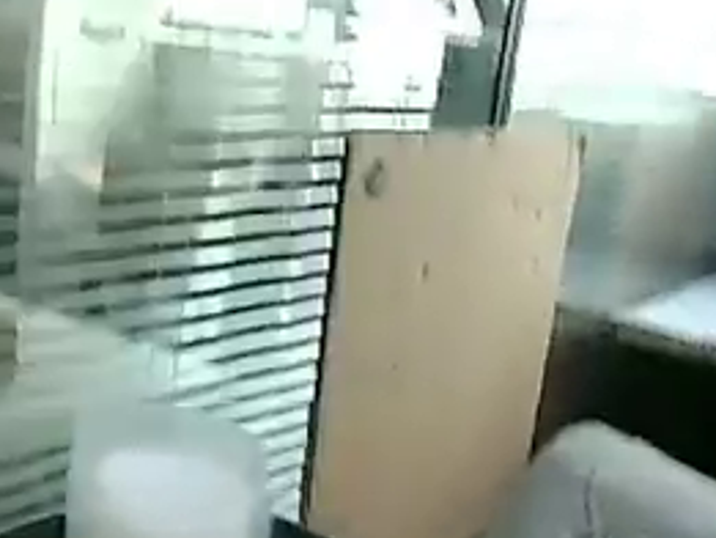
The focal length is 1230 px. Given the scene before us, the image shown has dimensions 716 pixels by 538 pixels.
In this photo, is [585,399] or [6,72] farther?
[585,399]

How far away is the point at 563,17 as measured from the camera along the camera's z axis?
55.86 inches

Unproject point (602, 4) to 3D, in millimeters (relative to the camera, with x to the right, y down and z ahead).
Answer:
(275, -301, 1493)

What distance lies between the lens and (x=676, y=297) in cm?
188.3

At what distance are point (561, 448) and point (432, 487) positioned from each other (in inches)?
34.44

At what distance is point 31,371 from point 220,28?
0.307 metres

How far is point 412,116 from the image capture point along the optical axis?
4.020 feet

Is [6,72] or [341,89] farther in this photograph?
[341,89]

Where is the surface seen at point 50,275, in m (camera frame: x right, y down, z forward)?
(-0.224, 0.004, 0.888)

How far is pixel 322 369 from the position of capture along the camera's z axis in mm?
1187

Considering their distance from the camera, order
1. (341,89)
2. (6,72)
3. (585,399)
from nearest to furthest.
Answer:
1. (6,72)
2. (341,89)
3. (585,399)

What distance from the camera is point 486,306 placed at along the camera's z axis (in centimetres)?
142.0

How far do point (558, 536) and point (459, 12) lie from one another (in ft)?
2.589

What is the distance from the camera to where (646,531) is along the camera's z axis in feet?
1.723

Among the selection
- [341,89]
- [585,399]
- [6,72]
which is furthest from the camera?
[585,399]

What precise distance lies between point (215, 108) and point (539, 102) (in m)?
0.524

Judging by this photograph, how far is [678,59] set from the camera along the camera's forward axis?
1.713m

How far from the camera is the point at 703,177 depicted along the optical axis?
1.901m

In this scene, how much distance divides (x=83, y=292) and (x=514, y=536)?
18.32 inches

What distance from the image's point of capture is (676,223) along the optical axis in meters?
1.854

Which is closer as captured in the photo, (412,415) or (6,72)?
(6,72)

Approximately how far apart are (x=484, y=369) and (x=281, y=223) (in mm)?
449

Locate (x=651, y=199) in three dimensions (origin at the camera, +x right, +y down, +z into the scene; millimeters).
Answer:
(395, -93, 1764)
